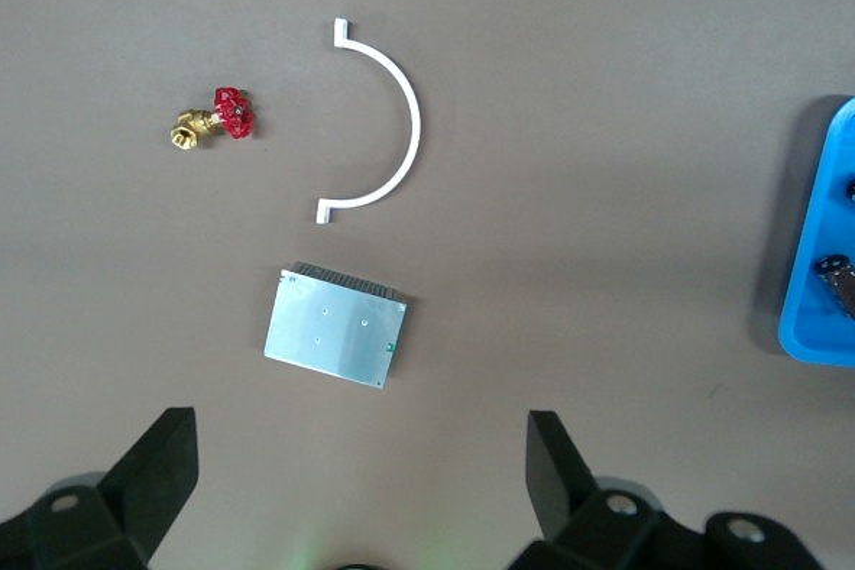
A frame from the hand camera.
[request] The distance from the gripper fingertips to the box at x=334, y=346 is what? A rough figure will do.
[reply] Approx. 0.42 m
